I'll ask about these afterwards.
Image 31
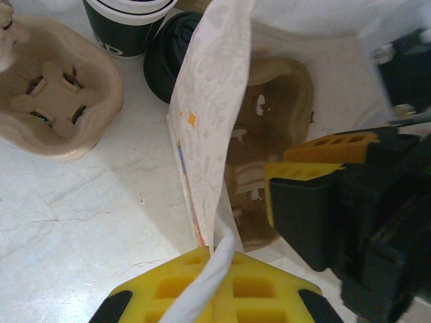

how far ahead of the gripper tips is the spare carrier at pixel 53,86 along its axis Still 19.2cm.
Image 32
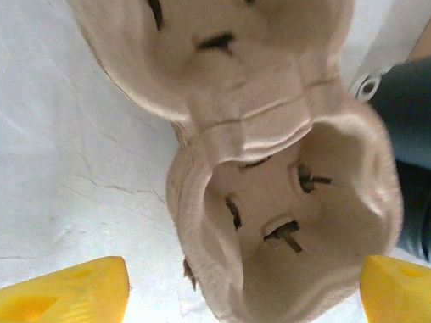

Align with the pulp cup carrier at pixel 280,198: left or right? Looks like right.
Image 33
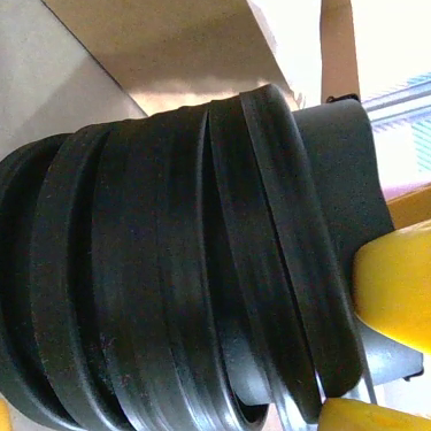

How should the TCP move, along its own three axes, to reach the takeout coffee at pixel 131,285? Roughly 0.6cm left, 2.8cm up and 0.9cm forward.
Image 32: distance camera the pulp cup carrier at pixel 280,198 It's about 19.4cm away.
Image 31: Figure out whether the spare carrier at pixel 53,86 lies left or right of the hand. Confirmed: left.
